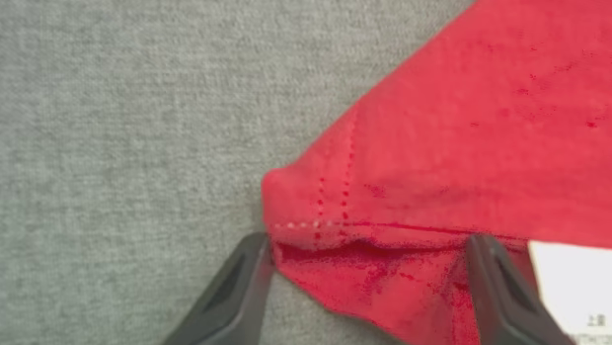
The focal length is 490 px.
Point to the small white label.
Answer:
(587, 308)

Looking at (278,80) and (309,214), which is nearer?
(309,214)

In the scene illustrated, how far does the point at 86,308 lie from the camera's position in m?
0.092

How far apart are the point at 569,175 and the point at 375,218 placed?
0.160ft

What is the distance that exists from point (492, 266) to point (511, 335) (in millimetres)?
17

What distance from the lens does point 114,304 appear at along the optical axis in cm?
9.3

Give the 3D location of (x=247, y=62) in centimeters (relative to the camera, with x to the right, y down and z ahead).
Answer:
(-1.4, -2.6, 12.0)

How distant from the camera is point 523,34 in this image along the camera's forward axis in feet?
0.376

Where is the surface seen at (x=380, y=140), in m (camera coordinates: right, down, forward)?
(0.016, -0.007, 0.102)

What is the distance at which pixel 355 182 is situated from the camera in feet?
0.325

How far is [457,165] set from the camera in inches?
4.11

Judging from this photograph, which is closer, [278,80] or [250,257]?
[250,257]

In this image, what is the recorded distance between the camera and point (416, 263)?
0.103 meters

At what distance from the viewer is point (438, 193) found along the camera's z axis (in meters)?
0.102

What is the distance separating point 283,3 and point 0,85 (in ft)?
0.218

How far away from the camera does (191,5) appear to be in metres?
0.122
